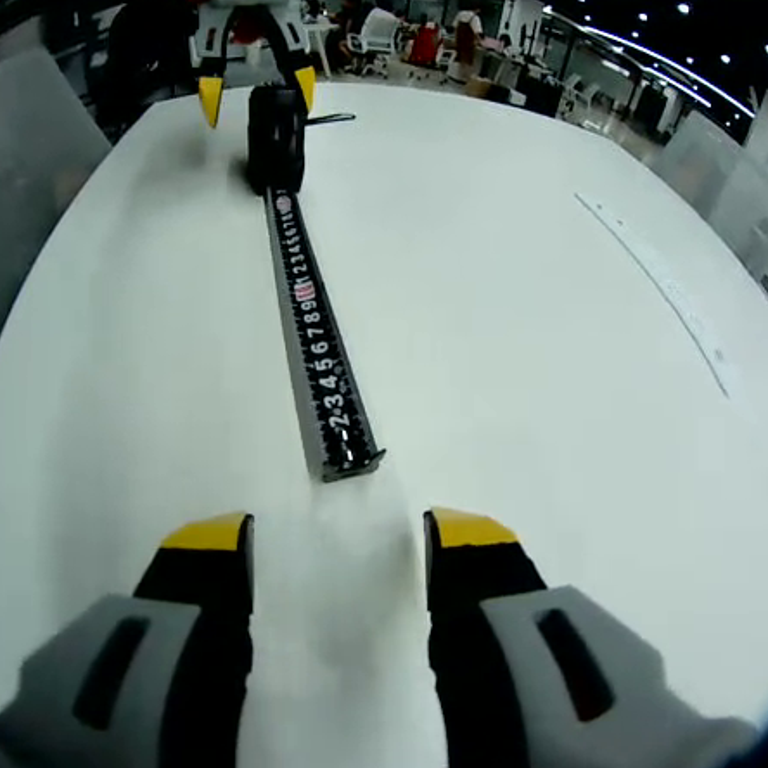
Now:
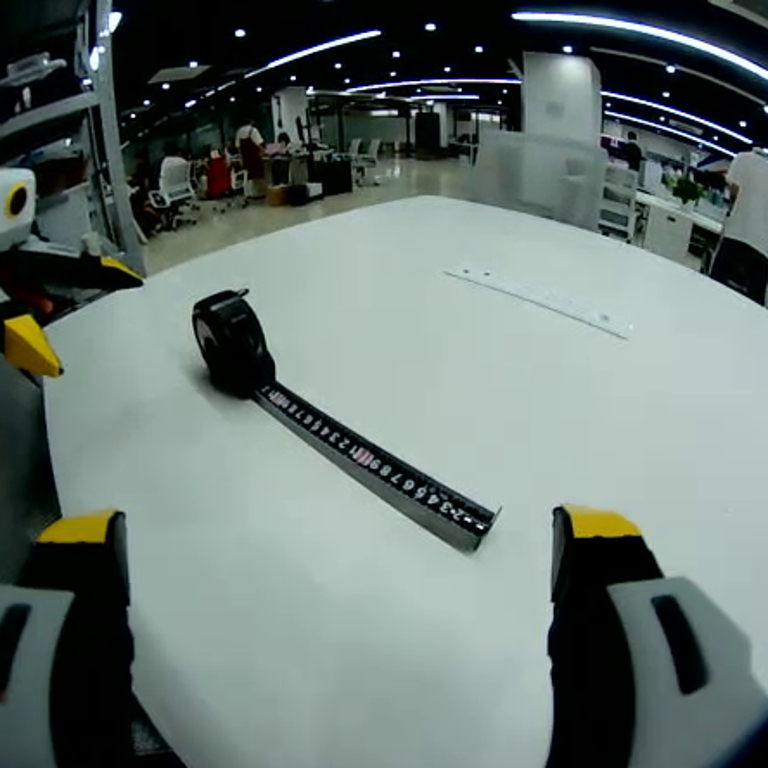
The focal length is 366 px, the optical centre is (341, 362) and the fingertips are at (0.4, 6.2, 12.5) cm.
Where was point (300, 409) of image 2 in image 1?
[292, 220]
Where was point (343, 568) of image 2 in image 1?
[182, 421]
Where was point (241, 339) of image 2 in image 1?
[272, 126]
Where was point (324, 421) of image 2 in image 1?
[301, 239]
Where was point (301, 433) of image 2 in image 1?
[274, 242]
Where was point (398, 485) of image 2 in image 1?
[309, 340]
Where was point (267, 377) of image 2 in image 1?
[289, 182]
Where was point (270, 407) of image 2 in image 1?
[270, 208]
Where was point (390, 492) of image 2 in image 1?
[294, 340]
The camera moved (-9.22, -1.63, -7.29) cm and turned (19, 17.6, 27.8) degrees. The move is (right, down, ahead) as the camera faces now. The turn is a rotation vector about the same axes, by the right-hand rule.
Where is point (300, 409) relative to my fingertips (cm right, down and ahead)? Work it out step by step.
In image 1: (292, 220)
Lens distortion: small
With the camera's turn undone = (292, 220) rotated by (-19, -17.6, -27.8) degrees = (142, 405)
Shift in x = 142 - 300 = -158 px
Pixels from centre = 142 - 341 = -199 px
Depth = (focal length · move right - pixels from centre · move ahead) / shift = (366 · (-9.22) - (-199) · (-7.29)) / (-158) = (-3374.52 - 1450.71) / (-158) = -4825.23 / (-158) = 30.5 cm
Right of the camera = (x - centre x) · depth / focal length = (300 - 341) · 30.5 / 366 = -3.4 cm
Down from the camera = (y - centre y) · depth / focal length = (409 - 362) · 30.5 / 366 = 3.9 cm
Offset = (right, down, depth) - fingertips = (-3.4, 3.9, 30.5) - (0.4, 6.2, 12.5) = (-3.8, -2.3, 18.0) cm
Would closing now pinch that exact spot? no
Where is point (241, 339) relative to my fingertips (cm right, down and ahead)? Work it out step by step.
In image 1: (272, 126)
Lens distortion: too large to triangulate
Depth by eye ≈ 31.1 cm
Right of the camera ≈ -8.8 cm
Down from the camera ≈ -2.0 cm
Offset = (right, down, depth) - fingertips = (-8.8, -2.0, 31.1) - (0.4, 6.2, 12.5) = (-9.2, -8.2, 18.6) cm
Would closing now pinch that exact spot? no
